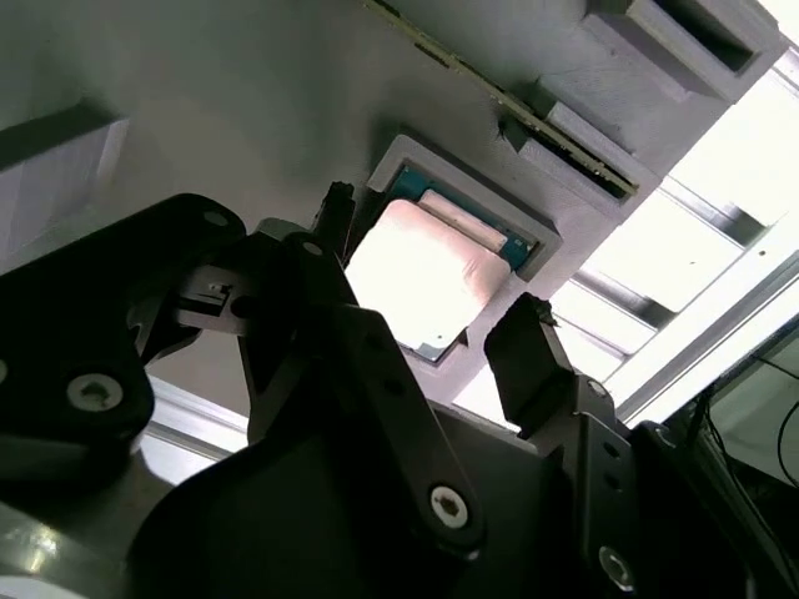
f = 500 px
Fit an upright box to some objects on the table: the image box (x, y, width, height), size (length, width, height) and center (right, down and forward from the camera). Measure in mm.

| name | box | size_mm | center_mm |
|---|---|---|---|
| gray plastic block | [506, 85, 154, 137] | [39, 15, 30] | [48, -39, 133] |

